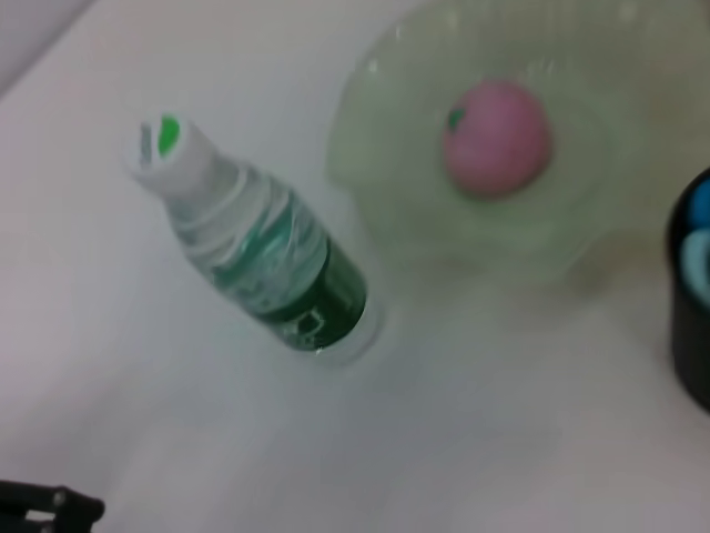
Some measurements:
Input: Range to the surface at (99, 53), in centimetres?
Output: 64.6 cm
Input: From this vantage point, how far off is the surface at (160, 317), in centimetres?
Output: 45.4 cm
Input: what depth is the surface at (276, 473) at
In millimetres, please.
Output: 367 mm
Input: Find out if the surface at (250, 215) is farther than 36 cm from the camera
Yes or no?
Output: No
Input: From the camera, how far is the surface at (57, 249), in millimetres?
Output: 528 mm
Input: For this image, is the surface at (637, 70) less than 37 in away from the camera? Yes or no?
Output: Yes
